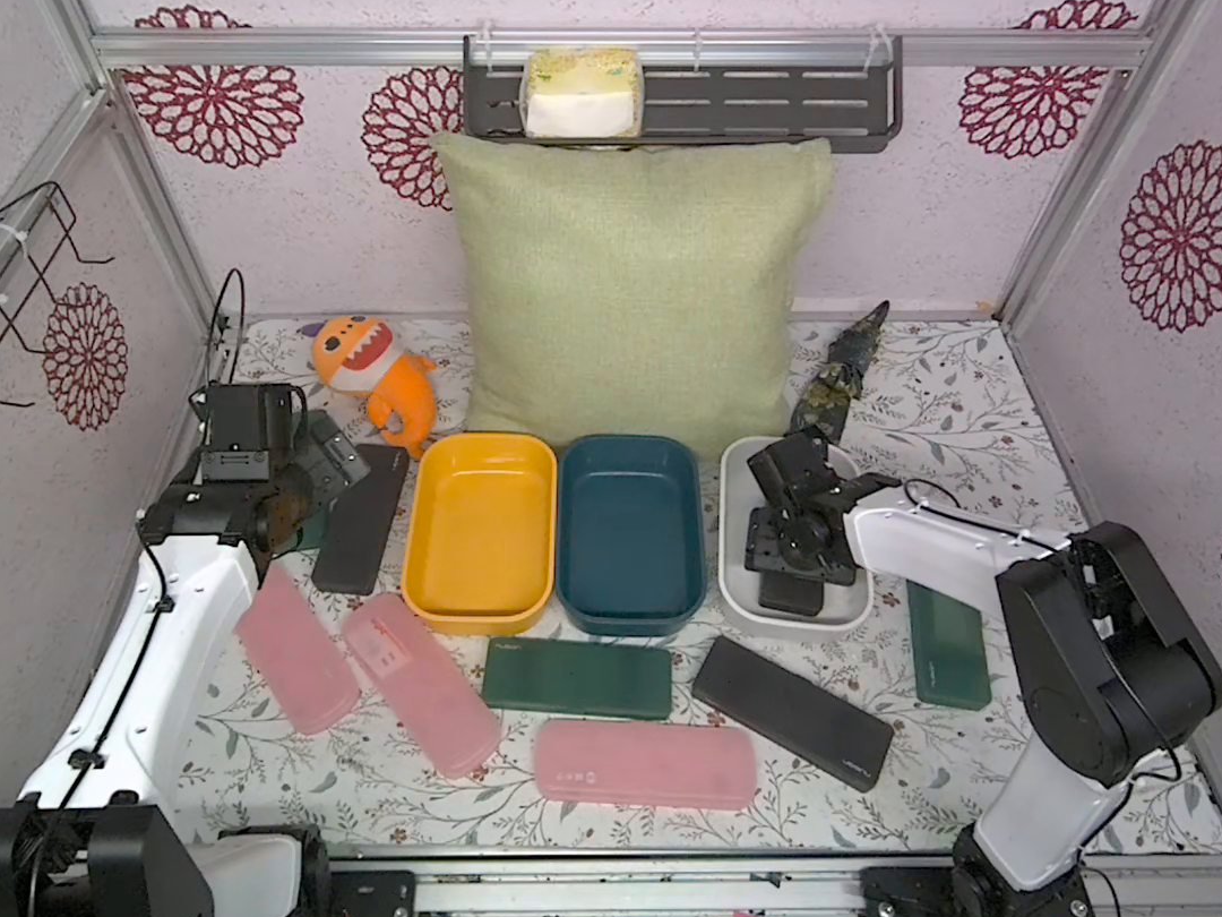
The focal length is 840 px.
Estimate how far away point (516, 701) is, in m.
0.875
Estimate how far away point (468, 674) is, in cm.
90.2
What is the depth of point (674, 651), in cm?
91.7
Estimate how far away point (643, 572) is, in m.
0.965
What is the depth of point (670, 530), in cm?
101.1
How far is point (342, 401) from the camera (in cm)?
113.6
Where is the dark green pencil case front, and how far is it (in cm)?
(616, 678), 89.2 cm
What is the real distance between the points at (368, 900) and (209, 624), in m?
0.418
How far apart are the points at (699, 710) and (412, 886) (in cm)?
32.3
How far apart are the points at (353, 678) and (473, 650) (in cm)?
13.1
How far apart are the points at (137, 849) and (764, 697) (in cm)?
63.5
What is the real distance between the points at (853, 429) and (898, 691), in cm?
35.1
